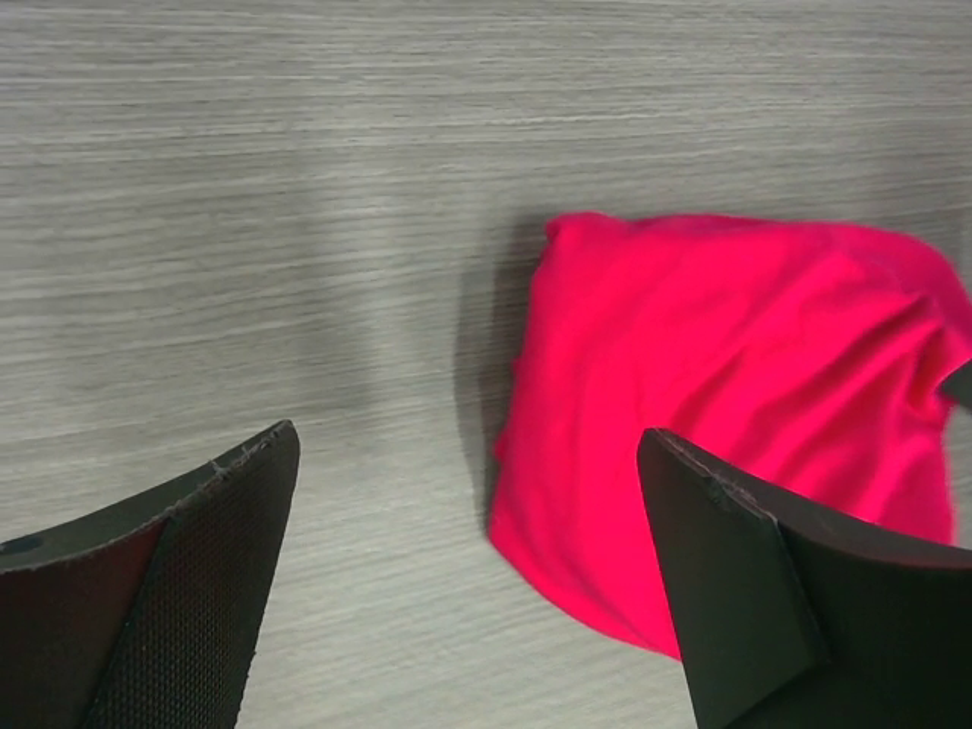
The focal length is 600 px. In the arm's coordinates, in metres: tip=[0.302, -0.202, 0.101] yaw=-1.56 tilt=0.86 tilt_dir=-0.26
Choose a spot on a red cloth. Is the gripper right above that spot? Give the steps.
Red cloth: pixel (795, 348)
Where the gripper would land: (408, 401)
Offset right in the picture: about 0.147 m
Offset up in the picture: about 0.021 m
Picture right, in the arm's axes = (cos(yaw), sin(yaw)) = (cos(-1.56), sin(-1.56)) = (0.011, -1.000)
Picture up, in the arm's axes = (-sin(yaw), cos(yaw)) = (1.000, 0.011)
Move = offset right * picture right + offset up * picture up = 0.147 * (0.011, -1.000) + 0.021 * (1.000, 0.011) = (0.023, -0.147) m
Target = tip + move = (0.302, -0.202) + (0.023, -0.147) = (0.325, -0.349) m
Distance to move = sqrt(0.023^2 + (-0.147)^2) = 0.149 m
Lined up (within 0.02 m)? 0.149 >= 0.02, so no
